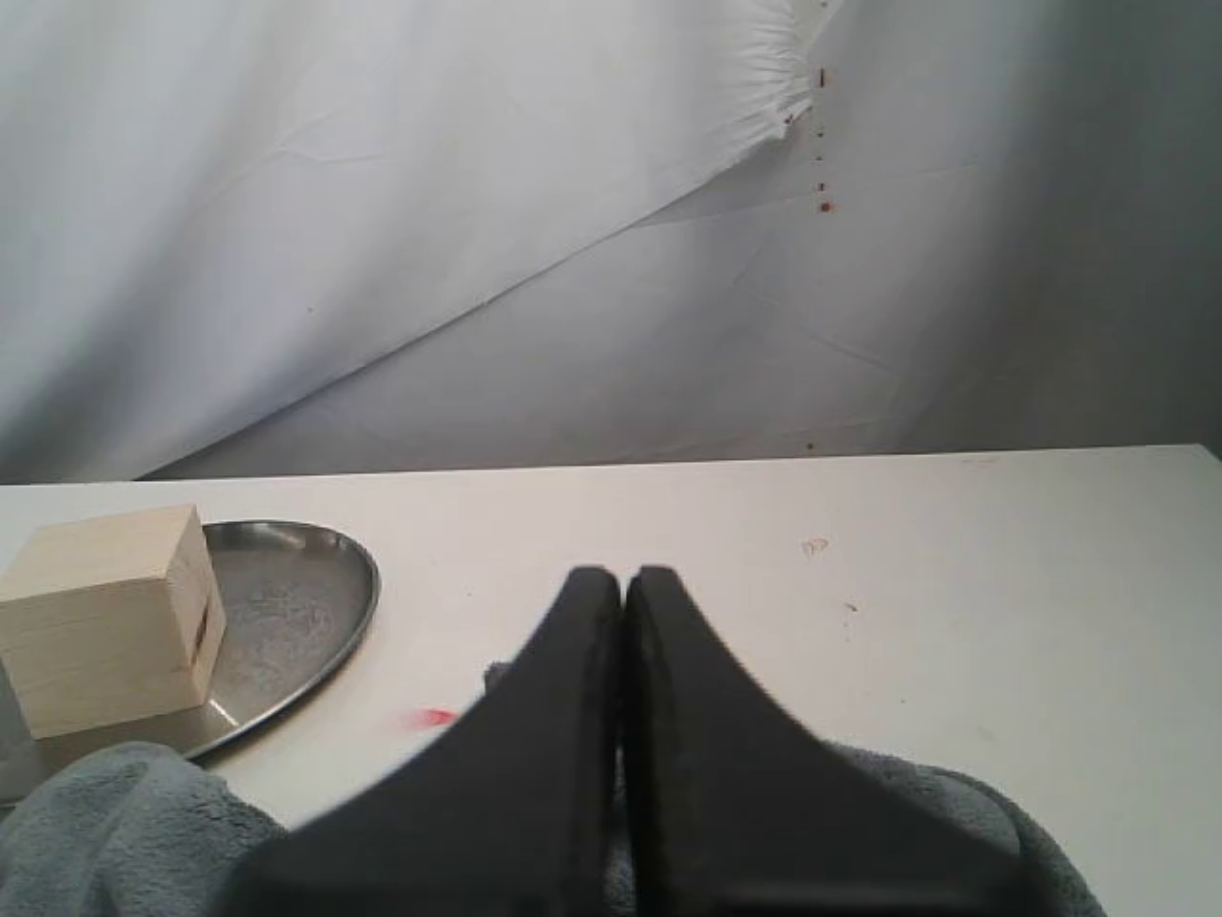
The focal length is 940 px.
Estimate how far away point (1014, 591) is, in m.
0.518
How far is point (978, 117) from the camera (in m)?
0.894
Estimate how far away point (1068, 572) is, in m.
0.532
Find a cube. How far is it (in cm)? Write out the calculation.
Position in the image: (111, 616)
Edges: (89, 519), (129, 720)
Span in pixels = sqrt((129 - 89)^2 + (720 - 519)^2) = 205 px
Real span ≈ 10.9 cm
Distance = focal length * real span / span in pixels = 940 * 10.9 / 205 = 50.0 cm
